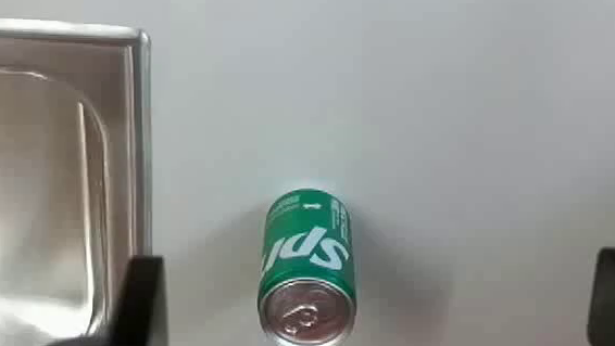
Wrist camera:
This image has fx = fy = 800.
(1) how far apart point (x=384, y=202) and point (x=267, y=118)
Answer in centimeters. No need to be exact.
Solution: 10 cm
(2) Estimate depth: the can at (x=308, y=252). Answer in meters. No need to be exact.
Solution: 0.48 m
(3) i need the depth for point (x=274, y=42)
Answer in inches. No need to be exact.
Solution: 19 in
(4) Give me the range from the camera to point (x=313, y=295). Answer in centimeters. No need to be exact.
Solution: 47 cm
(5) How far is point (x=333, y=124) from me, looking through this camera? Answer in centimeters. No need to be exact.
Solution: 51 cm
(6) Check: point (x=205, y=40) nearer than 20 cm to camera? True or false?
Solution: False
